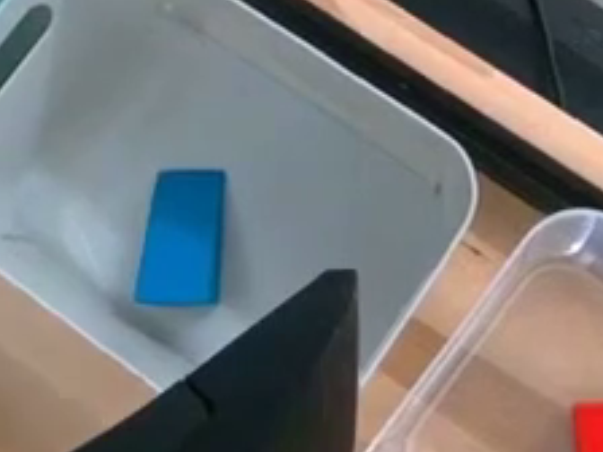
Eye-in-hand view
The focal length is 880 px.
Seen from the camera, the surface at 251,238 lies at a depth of 40 centimetres.
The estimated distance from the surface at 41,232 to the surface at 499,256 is 21 centimetres.
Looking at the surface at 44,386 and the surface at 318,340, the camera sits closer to the surface at 318,340.
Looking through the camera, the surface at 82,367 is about 41 centimetres away.
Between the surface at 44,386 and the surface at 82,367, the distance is 2 centimetres.
